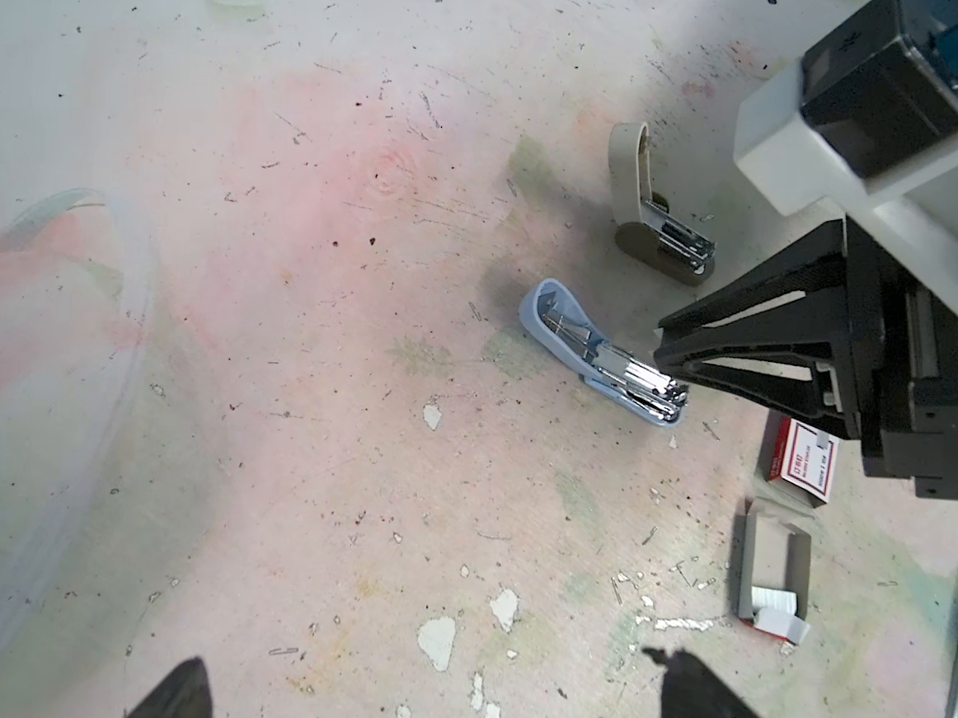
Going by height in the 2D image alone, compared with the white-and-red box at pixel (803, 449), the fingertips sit lower.
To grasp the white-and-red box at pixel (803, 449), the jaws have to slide right.
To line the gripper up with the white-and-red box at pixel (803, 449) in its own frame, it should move 21.0 cm right and 9.5 cm down.
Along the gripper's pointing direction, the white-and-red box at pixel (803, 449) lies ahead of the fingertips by 19.2 cm.
